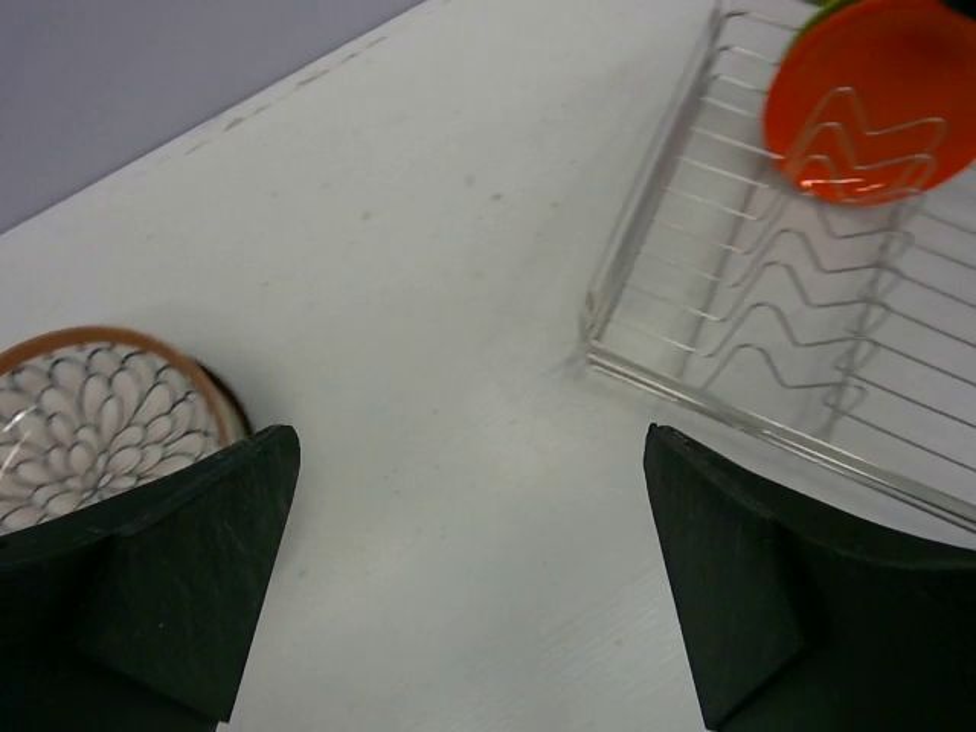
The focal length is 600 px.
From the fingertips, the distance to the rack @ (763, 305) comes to 0.38 m.
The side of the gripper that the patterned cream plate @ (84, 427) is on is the left.
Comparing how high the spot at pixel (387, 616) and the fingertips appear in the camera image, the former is lower.
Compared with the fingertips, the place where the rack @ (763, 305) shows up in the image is higher.
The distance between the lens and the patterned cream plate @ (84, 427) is 0.39 m.
